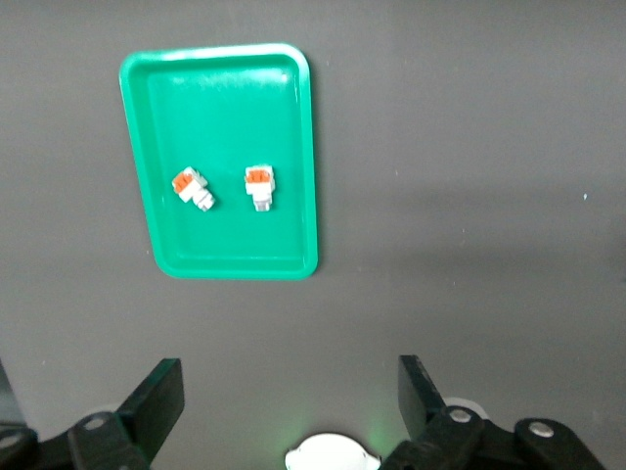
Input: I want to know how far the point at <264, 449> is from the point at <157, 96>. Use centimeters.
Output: 68.4 cm
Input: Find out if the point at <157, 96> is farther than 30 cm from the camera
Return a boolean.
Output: true
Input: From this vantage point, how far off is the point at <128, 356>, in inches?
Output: 28.4 in
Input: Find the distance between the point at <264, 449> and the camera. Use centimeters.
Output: 76.6 cm
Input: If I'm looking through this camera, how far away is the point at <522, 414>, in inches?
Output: 26.0 in
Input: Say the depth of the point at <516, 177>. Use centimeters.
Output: 52.5 cm
